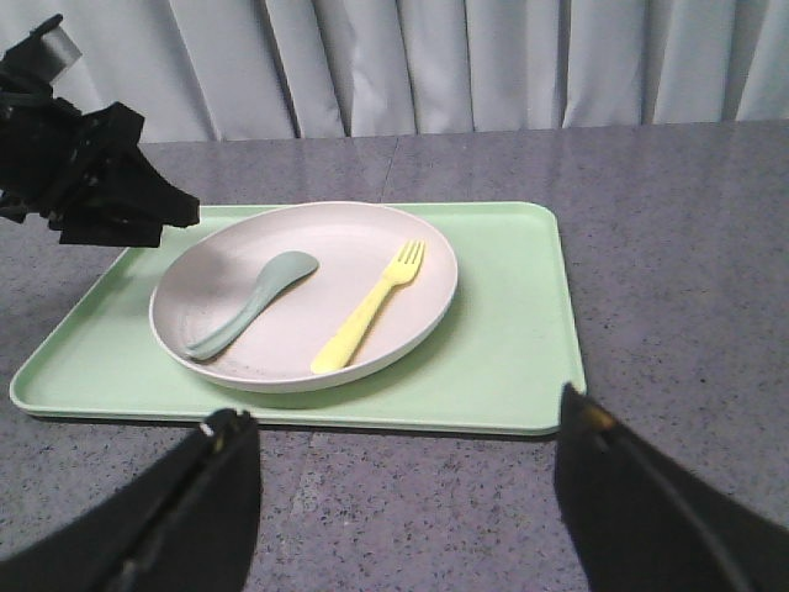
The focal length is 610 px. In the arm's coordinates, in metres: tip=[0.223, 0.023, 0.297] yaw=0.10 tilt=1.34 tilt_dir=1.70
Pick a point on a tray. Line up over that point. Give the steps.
Tray: at (506, 310)
Spot straight below the gripper: below the picture
Gap right in the picture: about 0.058 m
Gap up in the picture: about 0.280 m
Picture right, in the arm's axes = (cos(yaw), sin(yaw)) = (cos(0.10), sin(0.10)) = (0.995, 0.100)
Picture up, in the arm's axes = (-sin(yaw), cos(yaw)) = (-0.100, 0.995)
Move = gap right * picture right + gap up * picture up = 0.058 * (0.995, 0.100) + 0.280 * (-0.100, 0.995) = (0.030, 0.284) m
Target = tip + move = (0.223, 0.023) + (0.030, 0.284) = (0.253, 0.307) m
Length of the move = sqrt(0.030^2 + 0.284^2) = 0.286 m
Lined up to begin with (within 0.02 m)? 0.286 >= 0.02, so no
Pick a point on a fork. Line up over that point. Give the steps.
Fork: at (369, 310)
Spot straight below the gripper: below the picture
Gap right in the picture: about -0.041 m
Gap up in the picture: about 0.279 m
Picture right, in the arm's axes = (cos(yaw), sin(yaw)) = (cos(0.10), sin(0.10)) = (0.995, 0.100)
Picture up, in the arm's axes = (-sin(yaw), cos(yaw)) = (-0.100, 0.995)
Move = gap right * picture right + gap up * picture up = -0.041 * (0.995, 0.100) + 0.279 * (-0.100, 0.995) = (-0.069, 0.274) m
Target = tip + move = (0.223, 0.023) + (-0.069, 0.274) = (0.154, 0.297) m
Length of the move = sqrt((-0.069)^2 + 0.274^2) = 0.283 m
Lined up to begin with (within 0.02 m)? 0.283 >= 0.02, so no
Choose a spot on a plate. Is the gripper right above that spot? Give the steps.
Plate: at (434, 279)
Spot straight below the gripper: below the picture
Gap right in the picture: about 0.008 m
Gap up in the picture: about 0.309 m
Picture right, in the arm's axes = (cos(yaw), sin(yaw)) = (cos(0.10), sin(0.10)) = (0.995, 0.100)
Picture up, in the arm's axes = (-sin(yaw), cos(yaw)) = (-0.100, 0.995)
Move = gap right * picture right + gap up * picture up = 0.008 * (0.995, 0.100) + 0.309 * (-0.100, 0.995) = (-0.023, 0.308) m
Target = tip + move = (0.223, 0.023) + (-0.023, 0.308) = (0.200, 0.331) m
Length of the move = sqrt((-0.023)^2 + 0.308^2) = 0.309 m
Lined up (within 0.02 m)? 0.309 >= 0.02, so no
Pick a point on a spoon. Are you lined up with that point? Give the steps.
Spoon: at (247, 310)
Spot straight below the gripper: below the picture
Gap right in the picture: about -0.135 m
Gap up in the picture: about 0.289 m
Picture right, in the arm's axes = (cos(yaw), sin(yaw)) = (cos(0.10), sin(0.10)) = (0.995, 0.100)
Picture up, in the arm's axes = (-sin(yaw), cos(yaw)) = (-0.100, 0.995)
Move = gap right * picture right + gap up * picture up = -0.135 * (0.995, 0.100) + 0.289 * (-0.100, 0.995) = (-0.163, 0.274) m
Target = tip + move = (0.223, 0.023) + (-0.163, 0.274) = (0.060, 0.297) m
Length of the move = sqrt((-0.163)^2 + 0.274^2) = 0.319 m
Lined up (within 0.02 m)? 0.319 >= 0.02, so no
